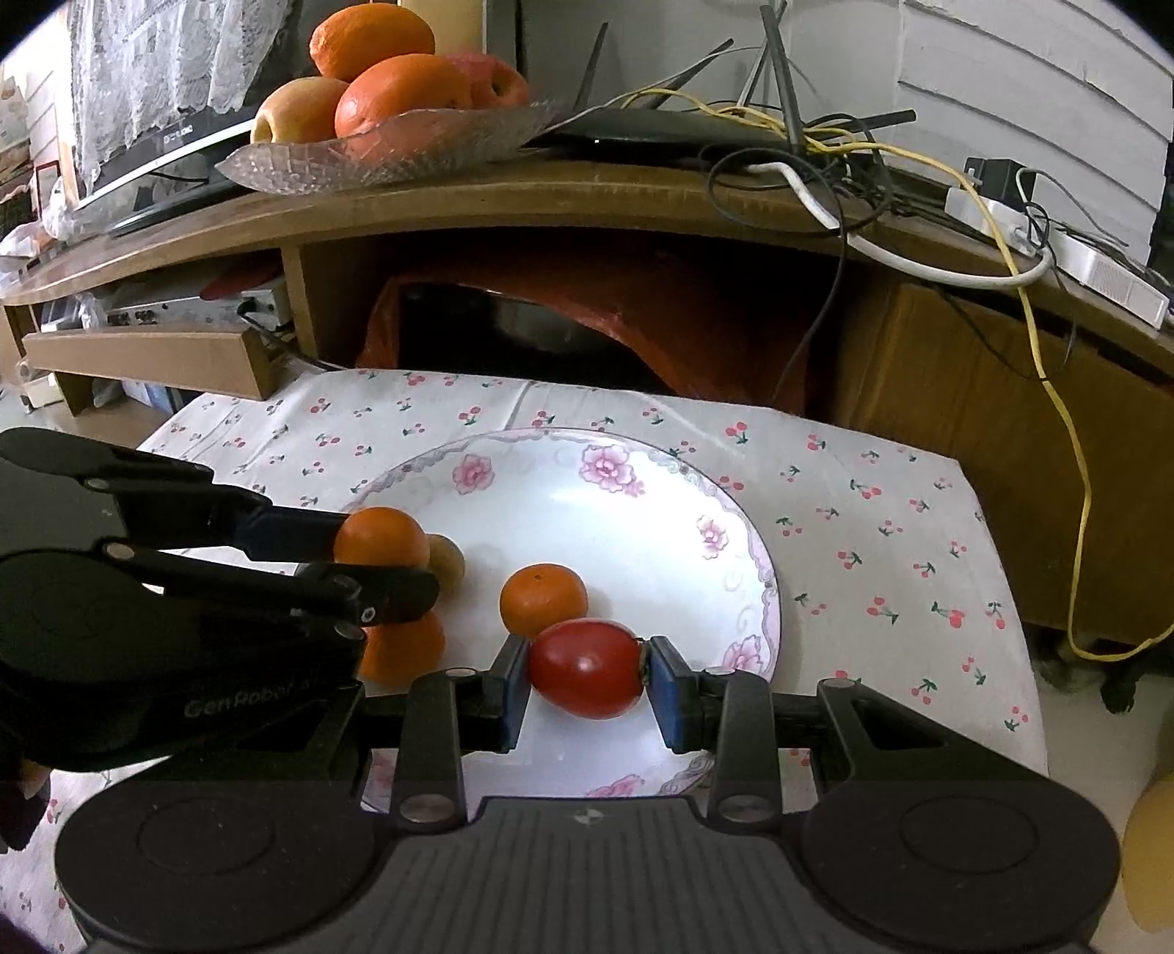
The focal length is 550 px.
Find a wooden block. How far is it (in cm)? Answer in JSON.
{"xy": [147, 360], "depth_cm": 36.4}
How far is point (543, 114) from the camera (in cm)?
26.7
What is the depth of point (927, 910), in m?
0.03
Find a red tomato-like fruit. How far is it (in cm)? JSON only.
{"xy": [585, 666], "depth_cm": 12.9}
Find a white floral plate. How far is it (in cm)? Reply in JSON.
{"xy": [588, 507], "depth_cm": 24.3}
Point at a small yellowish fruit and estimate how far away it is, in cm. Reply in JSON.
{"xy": [448, 562], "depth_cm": 20.6}
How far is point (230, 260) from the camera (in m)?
0.40
